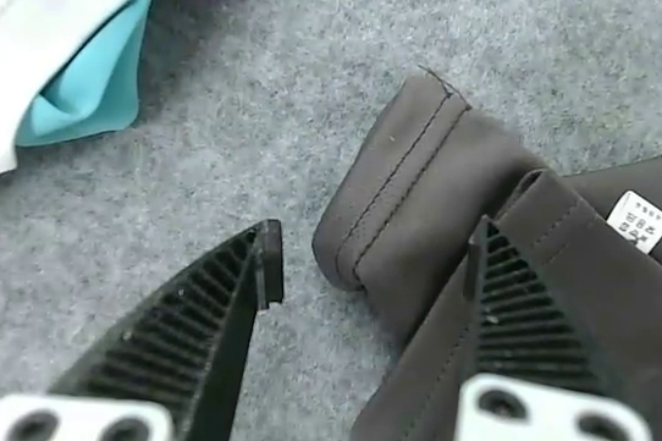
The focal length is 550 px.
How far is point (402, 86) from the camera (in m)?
0.167
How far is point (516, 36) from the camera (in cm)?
17.2
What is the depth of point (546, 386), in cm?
8.0
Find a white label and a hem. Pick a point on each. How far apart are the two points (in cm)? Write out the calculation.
White label: at (638, 220), depth: about 14.9 cm
Hem: at (402, 164), depth: about 15.6 cm
Offset in the image plane: about 6.3 cm
Depth offset = 15.6 - 14.9 = 0.7 cm
Distance = sqrt(offset in the image plane^2 + depth offset^2) = sqrt(6.3^2 + 0.7^2) = 6.3 cm
